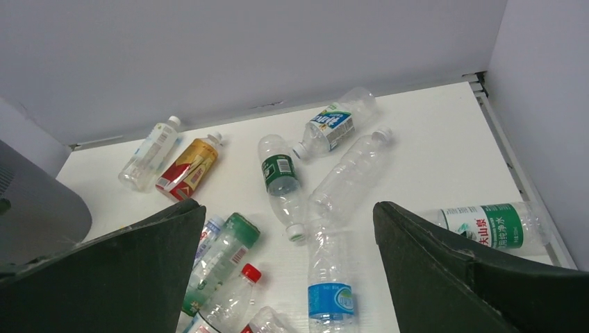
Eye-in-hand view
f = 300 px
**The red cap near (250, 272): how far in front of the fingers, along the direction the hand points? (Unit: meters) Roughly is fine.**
approx. 0.09 meters

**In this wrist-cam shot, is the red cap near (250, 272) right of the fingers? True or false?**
false

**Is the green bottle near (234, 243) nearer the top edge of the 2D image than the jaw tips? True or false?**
false

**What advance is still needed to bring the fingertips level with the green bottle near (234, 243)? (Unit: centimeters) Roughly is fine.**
approx. 14 centimeters

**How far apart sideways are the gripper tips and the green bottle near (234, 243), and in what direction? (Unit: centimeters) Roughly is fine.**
9 centimeters to the left

